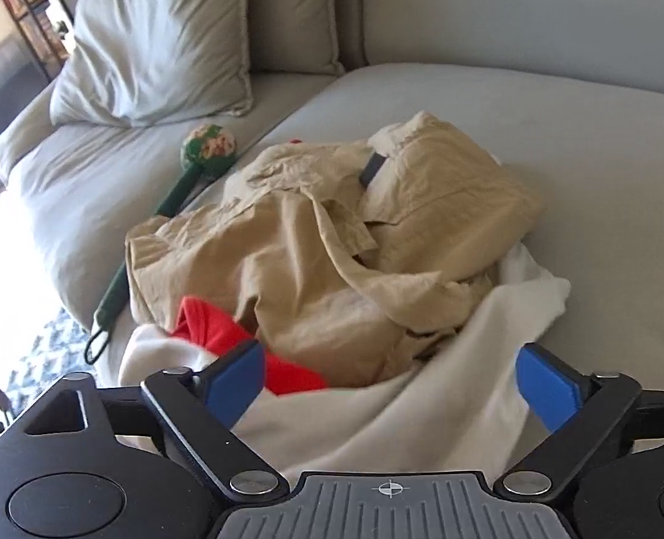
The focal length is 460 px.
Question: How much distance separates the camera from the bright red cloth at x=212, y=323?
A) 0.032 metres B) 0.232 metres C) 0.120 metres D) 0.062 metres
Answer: B

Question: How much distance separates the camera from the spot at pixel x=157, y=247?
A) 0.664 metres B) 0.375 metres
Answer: B

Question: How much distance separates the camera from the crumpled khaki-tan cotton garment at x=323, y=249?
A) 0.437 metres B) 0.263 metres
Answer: B

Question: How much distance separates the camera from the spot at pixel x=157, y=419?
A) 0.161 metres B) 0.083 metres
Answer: B

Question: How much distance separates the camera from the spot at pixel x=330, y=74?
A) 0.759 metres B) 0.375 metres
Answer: A

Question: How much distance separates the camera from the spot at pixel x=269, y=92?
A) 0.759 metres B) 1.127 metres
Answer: A

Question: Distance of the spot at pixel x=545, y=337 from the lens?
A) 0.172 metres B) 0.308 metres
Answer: B

